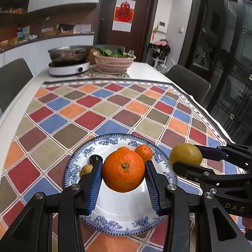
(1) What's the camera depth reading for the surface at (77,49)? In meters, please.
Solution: 0.500
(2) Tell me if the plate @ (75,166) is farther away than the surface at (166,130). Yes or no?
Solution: no
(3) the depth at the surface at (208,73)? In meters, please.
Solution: 1.283
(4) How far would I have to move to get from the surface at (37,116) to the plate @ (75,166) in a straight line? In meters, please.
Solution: 0.230
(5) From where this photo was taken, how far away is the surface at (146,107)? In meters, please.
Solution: 0.437
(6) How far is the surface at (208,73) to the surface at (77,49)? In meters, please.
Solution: 1.547
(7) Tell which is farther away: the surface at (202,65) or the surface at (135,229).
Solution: surface at (202,65)
